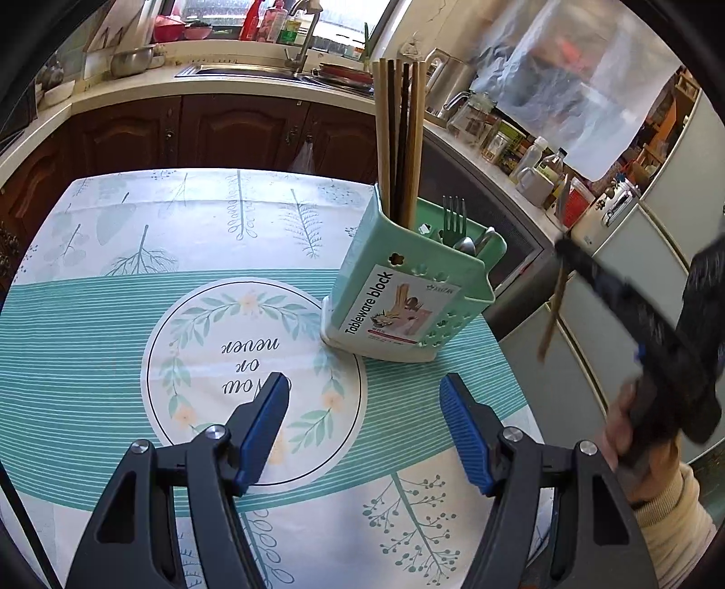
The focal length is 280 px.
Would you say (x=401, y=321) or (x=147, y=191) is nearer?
(x=401, y=321)

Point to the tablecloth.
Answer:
[91, 317]

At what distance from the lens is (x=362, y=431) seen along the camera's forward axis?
22.9cm

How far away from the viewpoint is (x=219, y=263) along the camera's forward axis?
11.03 inches

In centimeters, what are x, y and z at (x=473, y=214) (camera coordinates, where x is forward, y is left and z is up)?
(69.4, -31.1, 25.4)

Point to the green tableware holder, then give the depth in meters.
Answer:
(399, 299), 0.211 meters

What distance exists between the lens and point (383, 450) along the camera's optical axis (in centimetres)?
22.4

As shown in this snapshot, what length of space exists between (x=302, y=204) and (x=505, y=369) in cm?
38.6

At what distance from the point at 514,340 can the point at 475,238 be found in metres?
0.519

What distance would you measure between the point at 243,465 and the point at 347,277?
175 mm

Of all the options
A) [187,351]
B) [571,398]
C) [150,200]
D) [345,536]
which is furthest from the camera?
[571,398]

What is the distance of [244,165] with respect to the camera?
0.720 meters

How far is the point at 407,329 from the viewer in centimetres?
24.1

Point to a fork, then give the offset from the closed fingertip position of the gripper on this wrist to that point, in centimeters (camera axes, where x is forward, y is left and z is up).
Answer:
[454, 222], offset (9.5, -8.2, 10.8)

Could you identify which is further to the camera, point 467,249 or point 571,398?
point 571,398

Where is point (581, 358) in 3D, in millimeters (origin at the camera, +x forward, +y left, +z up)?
(480, -501, -116)

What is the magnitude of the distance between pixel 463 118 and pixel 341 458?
3.464 feet

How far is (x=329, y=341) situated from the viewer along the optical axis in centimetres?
26.9

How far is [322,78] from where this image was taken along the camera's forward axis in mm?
748

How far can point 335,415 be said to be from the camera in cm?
23.0
